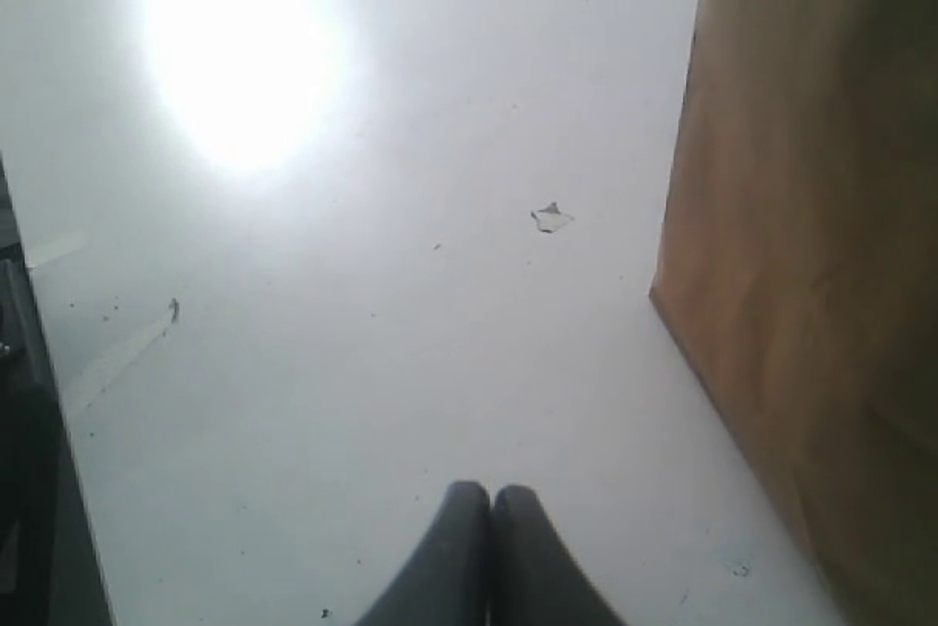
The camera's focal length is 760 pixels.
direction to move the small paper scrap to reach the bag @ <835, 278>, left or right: right
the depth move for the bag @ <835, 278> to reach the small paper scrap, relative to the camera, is farther
